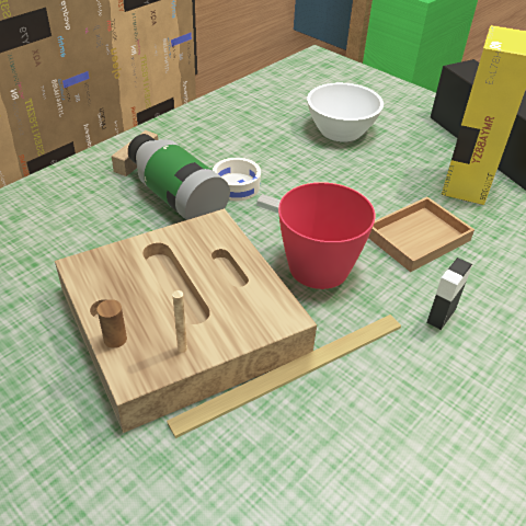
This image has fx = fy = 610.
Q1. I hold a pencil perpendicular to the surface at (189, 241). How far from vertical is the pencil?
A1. 0 deg.

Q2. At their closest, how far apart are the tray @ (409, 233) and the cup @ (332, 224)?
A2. 3.2 cm.

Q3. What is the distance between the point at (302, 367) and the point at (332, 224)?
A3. 13.9 cm.

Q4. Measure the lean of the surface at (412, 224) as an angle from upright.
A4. 90 deg.

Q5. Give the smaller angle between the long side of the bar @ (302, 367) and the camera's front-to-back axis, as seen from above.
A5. 56 deg.

